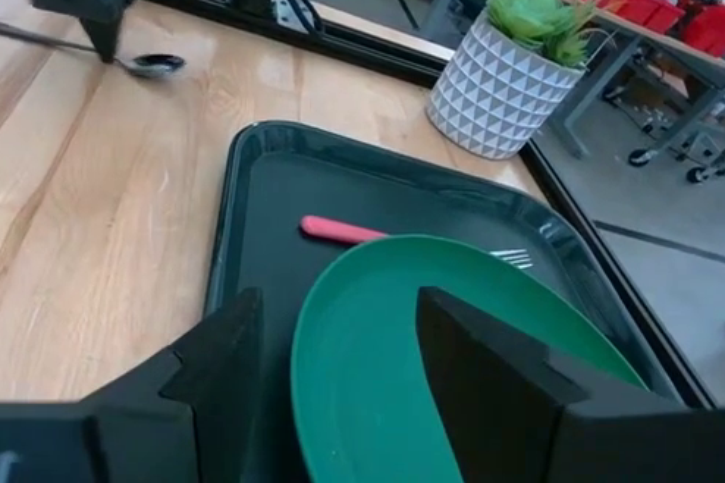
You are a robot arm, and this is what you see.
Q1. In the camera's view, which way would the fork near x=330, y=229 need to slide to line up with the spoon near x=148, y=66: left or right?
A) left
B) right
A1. A) left

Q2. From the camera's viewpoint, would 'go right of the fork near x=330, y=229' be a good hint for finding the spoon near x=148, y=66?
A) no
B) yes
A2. A) no

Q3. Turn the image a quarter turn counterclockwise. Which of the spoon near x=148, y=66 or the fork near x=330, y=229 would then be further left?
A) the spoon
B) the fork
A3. A) the spoon

